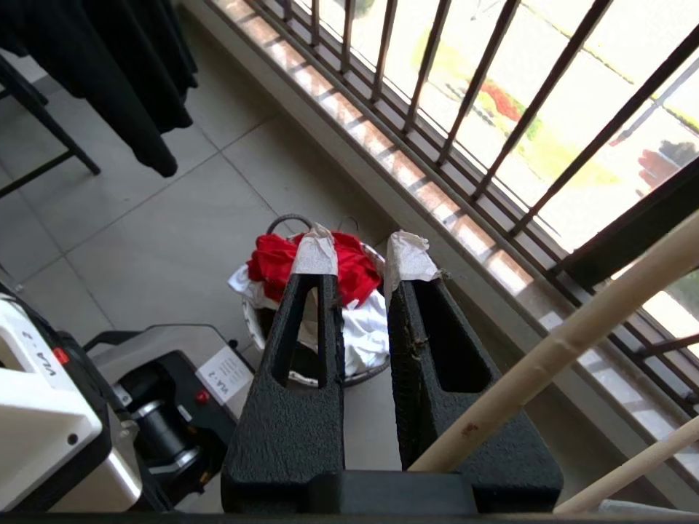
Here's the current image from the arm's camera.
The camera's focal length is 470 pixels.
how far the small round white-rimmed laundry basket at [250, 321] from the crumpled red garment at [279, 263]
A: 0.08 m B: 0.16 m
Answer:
B
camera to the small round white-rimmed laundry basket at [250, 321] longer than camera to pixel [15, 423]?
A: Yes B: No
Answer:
A
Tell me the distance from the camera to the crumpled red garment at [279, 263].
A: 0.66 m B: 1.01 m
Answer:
B
